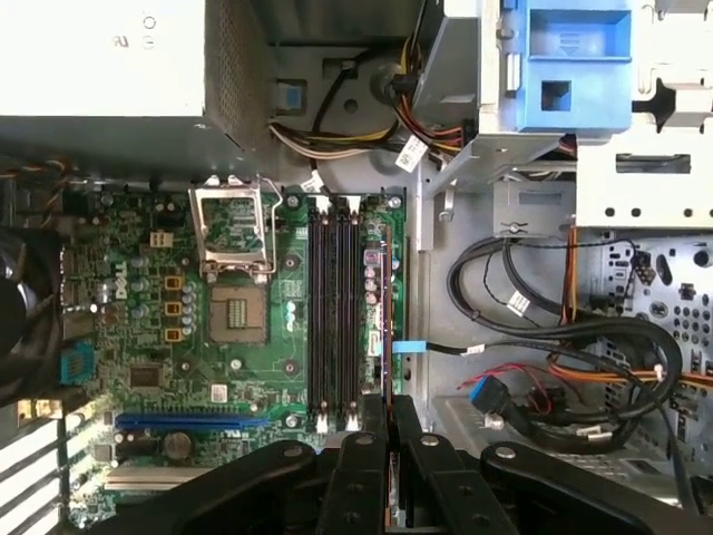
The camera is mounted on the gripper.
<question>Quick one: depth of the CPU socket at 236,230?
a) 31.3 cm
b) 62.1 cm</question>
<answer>a</answer>
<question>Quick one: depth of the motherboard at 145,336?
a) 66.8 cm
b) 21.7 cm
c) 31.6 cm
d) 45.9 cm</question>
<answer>c</answer>
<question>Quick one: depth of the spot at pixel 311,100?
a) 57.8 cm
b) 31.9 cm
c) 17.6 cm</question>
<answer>b</answer>
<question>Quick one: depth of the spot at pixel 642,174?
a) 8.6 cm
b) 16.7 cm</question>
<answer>b</answer>
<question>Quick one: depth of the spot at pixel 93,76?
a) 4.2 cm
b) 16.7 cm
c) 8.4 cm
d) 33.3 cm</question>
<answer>b</answer>
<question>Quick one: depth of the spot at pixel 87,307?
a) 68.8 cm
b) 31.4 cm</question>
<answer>b</answer>
